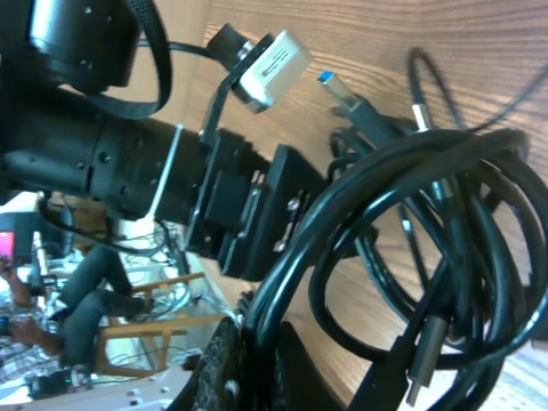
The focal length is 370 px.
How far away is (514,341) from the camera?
4.36 inches

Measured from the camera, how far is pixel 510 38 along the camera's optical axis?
0.315 m

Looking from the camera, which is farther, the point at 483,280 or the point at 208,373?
the point at 483,280

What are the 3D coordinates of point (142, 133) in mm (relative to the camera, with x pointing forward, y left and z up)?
(195, 70, 38)

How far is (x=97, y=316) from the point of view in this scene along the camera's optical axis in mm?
1685

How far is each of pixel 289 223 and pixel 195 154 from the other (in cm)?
6.4

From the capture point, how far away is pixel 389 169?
98mm

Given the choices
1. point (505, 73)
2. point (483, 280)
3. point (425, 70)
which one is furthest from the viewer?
point (425, 70)

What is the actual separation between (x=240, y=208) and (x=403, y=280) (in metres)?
0.260

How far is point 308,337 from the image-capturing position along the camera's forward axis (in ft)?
1.595

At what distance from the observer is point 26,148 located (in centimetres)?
18.0

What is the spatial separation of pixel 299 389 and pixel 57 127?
17.9 centimetres

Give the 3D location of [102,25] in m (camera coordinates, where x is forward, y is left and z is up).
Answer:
(0.167, 0.079, 0.083)

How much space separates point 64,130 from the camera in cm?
18.2

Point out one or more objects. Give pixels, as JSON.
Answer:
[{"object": "blue-tipped plug", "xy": [339, 82]}, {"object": "coil", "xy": [443, 230]}, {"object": "silver plug", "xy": [426, 364]}]

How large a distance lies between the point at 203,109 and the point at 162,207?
58.5 centimetres

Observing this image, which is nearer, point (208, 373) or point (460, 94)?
point (208, 373)

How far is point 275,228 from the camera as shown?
7.02 inches
